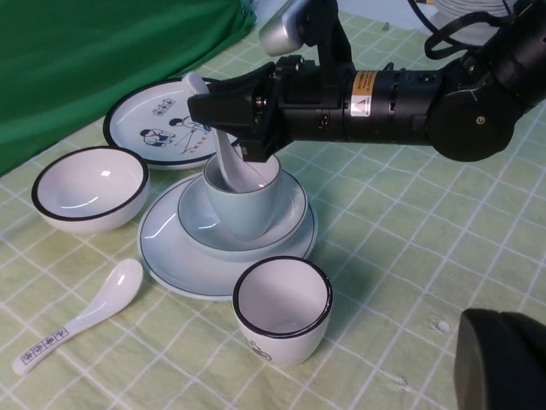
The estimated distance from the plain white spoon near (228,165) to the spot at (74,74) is 30 centimetres.
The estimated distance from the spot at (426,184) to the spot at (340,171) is 10 centimetres.
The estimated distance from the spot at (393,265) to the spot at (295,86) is 21 centimetres.
